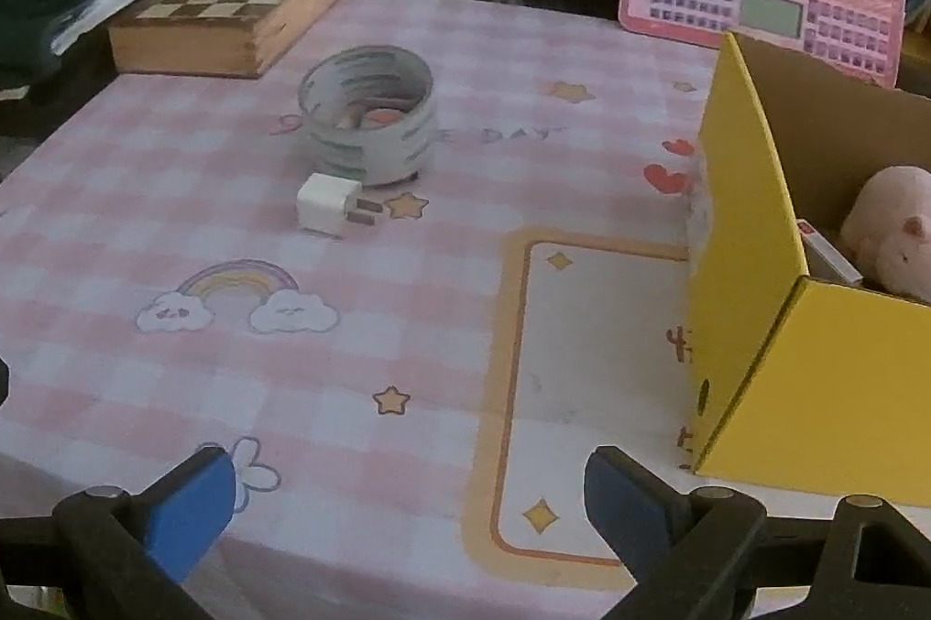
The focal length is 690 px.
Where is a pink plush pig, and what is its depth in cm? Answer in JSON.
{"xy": [911, 235], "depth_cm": 28.7}
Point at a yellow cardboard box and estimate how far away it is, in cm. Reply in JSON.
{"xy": [914, 409], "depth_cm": 20.9}
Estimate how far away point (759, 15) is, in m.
0.583
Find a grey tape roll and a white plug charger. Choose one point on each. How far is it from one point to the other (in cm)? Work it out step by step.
Grey tape roll: at (366, 117), depth ≈ 41.5 cm
White plug charger: at (328, 204), depth ≈ 37.4 cm
Gap across the image ≈ 6.3 cm
Depth gap = 41.5 − 37.4 = 4.1 cm
Straight-line distance = √(gap across the image² + depth gap²) = √(6.3² + 4.1²) = 7.5 cm
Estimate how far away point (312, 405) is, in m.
0.306
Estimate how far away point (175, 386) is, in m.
0.312
